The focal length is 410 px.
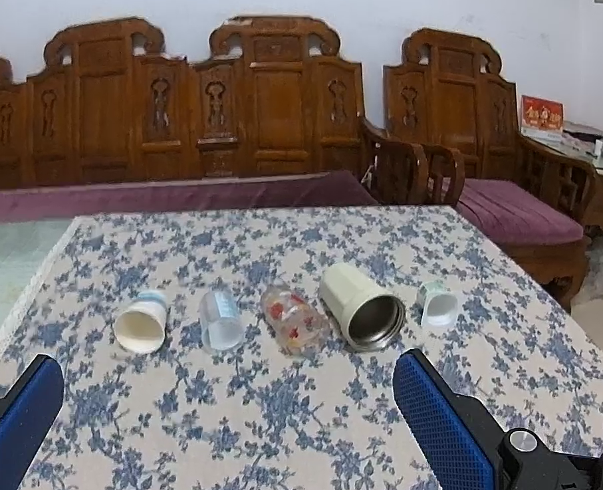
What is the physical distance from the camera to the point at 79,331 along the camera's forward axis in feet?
1.783

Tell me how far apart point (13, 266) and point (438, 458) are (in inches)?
34.13

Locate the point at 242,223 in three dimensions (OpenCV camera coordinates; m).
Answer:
(-0.133, -0.048, 0.924)

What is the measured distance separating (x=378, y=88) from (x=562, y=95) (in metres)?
1.078

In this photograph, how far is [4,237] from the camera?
2.622 ft

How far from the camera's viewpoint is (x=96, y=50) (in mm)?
1373

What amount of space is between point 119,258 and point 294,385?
0.458m

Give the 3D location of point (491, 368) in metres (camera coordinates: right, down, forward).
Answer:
(0.284, 0.176, 0.534)

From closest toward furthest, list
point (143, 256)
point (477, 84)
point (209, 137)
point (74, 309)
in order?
point (74, 309)
point (143, 256)
point (209, 137)
point (477, 84)

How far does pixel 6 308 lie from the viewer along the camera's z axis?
56.9cm

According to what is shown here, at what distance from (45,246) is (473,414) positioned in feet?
2.981

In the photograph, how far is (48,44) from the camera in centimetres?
131.6

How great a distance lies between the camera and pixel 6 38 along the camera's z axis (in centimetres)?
127.1

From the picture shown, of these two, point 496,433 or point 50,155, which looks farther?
point 50,155

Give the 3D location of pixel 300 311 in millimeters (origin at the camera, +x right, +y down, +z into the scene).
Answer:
(-1, 88, 538)

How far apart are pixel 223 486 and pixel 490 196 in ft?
4.781

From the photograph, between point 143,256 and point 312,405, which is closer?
point 312,405

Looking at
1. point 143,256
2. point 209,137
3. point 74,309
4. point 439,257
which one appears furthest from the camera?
point 209,137

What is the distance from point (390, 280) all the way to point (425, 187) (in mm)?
497

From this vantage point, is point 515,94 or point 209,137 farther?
point 515,94

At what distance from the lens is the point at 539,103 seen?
67.77 inches

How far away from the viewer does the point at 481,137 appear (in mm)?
1728

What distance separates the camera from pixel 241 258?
781 mm
